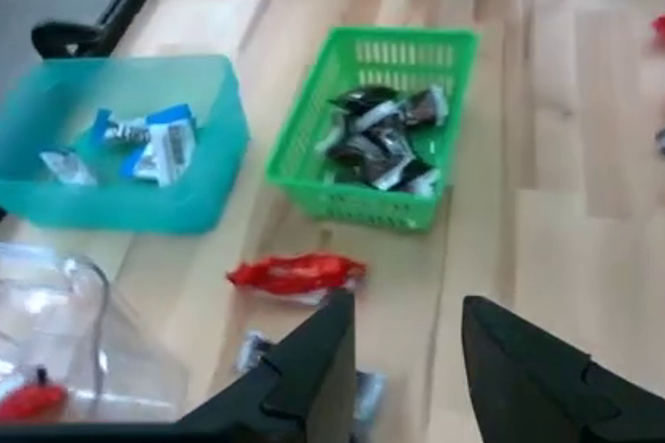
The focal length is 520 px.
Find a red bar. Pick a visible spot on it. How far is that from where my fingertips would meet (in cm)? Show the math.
Where the fingertips would meet: pixel (411, 317), depth ~ 11.0 cm
Red bar: pixel (296, 272), depth ~ 32.2 cm
Forward = object depth - fingertip depth = 32.2 - 11.0 = 21.2 cm
Right of the fingertips ~ -5.2 cm
Down from the fingertips ~ 0.9 cm
Distance = sqrt(forward**2 + right**2 + down**2) = sqrt(21.2**2 + (-5.2)**2 + 0.9**2) = 21.8 cm
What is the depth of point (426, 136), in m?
0.383
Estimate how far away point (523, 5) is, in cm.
45.9
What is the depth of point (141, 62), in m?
0.395
